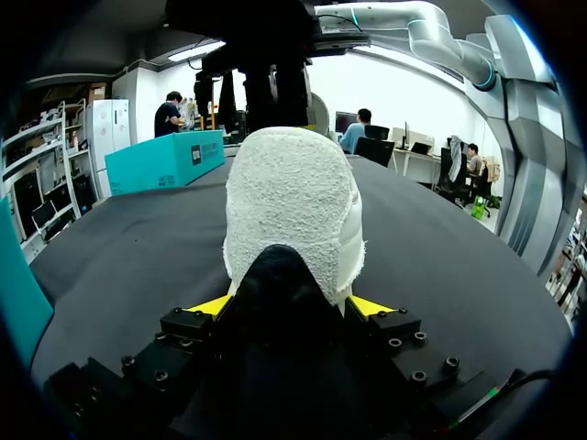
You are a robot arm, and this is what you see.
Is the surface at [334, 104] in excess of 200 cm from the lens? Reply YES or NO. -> YES
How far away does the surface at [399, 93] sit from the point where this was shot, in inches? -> 97.0 in
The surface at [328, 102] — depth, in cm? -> 263.9 cm
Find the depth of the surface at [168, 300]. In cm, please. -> 12.6 cm
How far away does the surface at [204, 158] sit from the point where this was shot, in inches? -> 21.1 in
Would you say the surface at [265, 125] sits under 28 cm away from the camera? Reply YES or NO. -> YES
